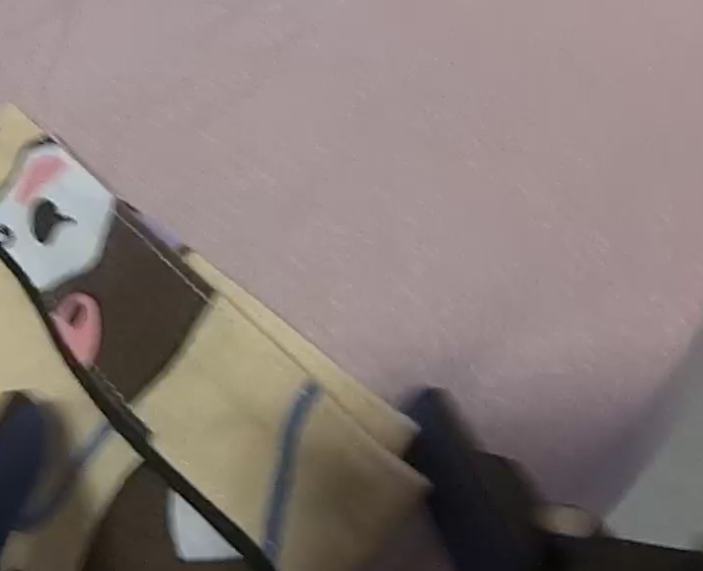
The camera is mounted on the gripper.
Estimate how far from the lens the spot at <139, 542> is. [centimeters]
Measured from the camera, the spot at <139, 542> is 10.2 cm away.
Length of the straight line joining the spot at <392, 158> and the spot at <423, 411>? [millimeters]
The vector from the spot at <392, 158> to the spot at <423, 411> has a length of 70 mm.
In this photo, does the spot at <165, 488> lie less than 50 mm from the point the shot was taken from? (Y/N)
N
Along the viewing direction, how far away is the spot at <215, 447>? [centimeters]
Looking through the camera, the spot at <215, 447> is about 11.2 cm away.
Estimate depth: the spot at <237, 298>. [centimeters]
In camera coordinates, the spot at <237, 298> has a depth of 12.8 cm.
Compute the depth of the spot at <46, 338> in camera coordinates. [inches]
Looking through the camera, the spot at <46, 338> is about 4.8 in away.
